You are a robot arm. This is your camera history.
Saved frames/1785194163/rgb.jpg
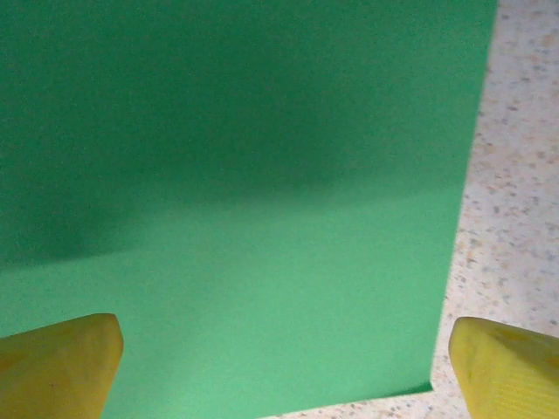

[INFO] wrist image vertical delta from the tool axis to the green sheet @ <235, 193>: up by 2.4cm
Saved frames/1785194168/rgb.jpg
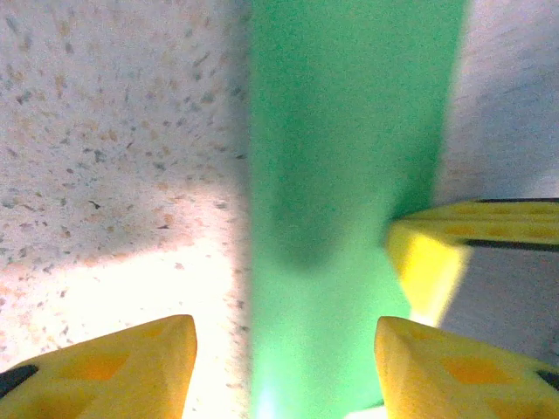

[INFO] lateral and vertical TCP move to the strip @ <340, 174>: right by 2.1cm, up by 2.6cm
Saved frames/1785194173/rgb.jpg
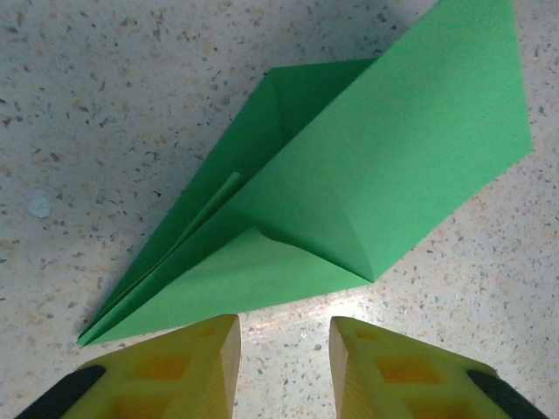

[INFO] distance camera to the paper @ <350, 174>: 12.8cm
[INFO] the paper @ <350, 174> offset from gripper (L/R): right by 2.4cm
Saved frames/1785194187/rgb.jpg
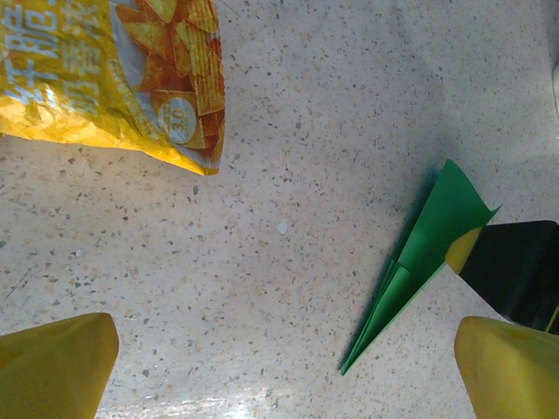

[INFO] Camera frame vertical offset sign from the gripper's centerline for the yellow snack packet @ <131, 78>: up
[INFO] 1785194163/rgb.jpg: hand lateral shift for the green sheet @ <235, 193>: left by 1.7cm
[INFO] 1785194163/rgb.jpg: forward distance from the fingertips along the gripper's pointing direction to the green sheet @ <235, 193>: 3.9cm
